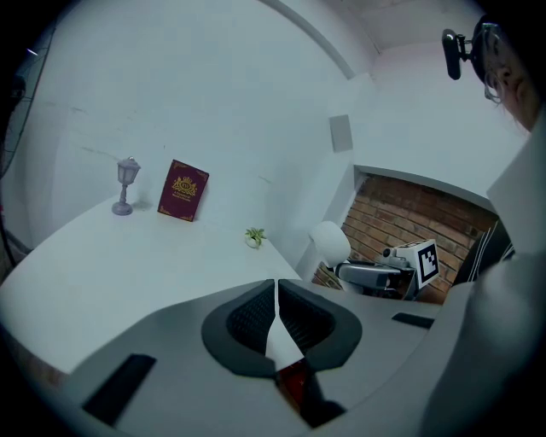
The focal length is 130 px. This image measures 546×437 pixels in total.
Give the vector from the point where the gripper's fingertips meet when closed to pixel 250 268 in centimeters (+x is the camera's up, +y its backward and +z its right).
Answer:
(-12.2, -30.9, -8.9)

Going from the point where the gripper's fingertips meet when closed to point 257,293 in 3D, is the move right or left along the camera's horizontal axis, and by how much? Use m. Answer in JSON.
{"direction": "left", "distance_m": 0.019}

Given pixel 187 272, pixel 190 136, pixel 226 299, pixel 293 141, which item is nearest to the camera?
pixel 226 299

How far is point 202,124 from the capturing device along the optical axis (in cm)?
42.4

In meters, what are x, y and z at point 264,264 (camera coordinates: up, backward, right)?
(-0.185, -0.487, -0.036)

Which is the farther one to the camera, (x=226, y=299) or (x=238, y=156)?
(x=238, y=156)

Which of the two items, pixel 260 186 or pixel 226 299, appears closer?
pixel 226 299

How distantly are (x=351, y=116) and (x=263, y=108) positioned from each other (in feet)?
1.663

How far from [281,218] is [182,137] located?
64.8 cm

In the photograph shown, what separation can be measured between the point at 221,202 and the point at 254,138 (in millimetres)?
342

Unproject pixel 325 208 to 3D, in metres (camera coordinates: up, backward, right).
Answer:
(0.051, -0.731, 0.303)

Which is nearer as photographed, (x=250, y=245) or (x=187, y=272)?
(x=187, y=272)

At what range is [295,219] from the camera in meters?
0.832

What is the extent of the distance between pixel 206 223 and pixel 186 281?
0.367 m

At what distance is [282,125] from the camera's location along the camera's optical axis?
577mm

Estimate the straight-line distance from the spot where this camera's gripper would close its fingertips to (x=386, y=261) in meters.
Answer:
0.219

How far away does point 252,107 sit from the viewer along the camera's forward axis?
1.591ft

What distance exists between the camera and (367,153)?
0.631 metres

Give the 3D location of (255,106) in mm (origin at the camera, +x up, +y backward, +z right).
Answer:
(517, -487, -87)

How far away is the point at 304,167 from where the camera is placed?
72.8cm

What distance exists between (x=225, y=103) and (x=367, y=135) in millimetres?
839

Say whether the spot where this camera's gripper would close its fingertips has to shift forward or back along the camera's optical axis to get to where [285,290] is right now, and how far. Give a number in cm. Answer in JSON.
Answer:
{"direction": "back", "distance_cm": 2.3}

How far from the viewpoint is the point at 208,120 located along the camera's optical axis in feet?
1.408

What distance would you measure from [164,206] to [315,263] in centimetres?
93.1

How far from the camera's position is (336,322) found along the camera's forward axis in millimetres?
43

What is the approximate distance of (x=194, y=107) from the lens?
15.00 inches

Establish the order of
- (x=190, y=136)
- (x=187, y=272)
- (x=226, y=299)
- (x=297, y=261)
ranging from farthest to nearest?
(x=297, y=261), (x=190, y=136), (x=187, y=272), (x=226, y=299)
